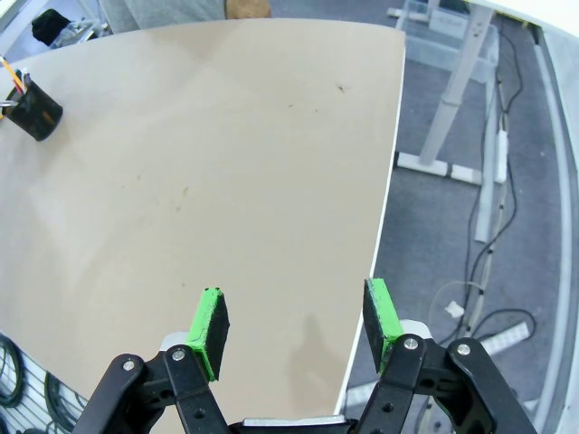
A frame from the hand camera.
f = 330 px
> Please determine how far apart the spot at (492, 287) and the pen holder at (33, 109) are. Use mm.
approximately 1453 mm
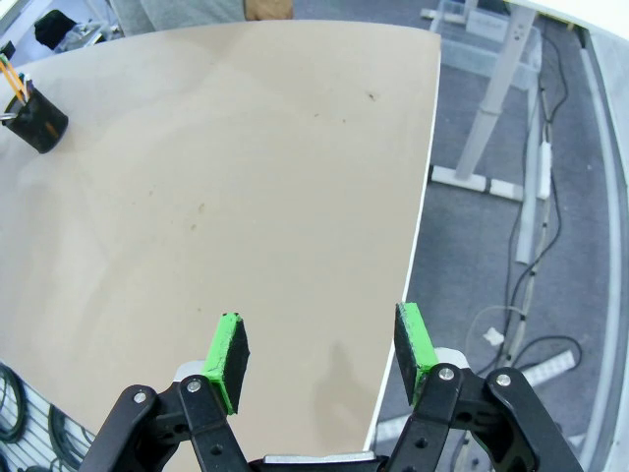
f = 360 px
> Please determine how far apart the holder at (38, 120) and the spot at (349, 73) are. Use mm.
approximately 474 mm
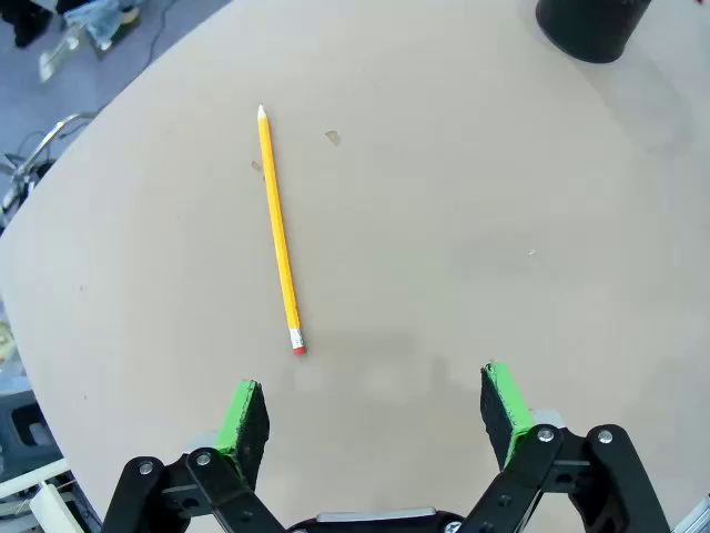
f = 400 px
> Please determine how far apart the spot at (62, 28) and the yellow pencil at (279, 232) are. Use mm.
approximately 2590 mm
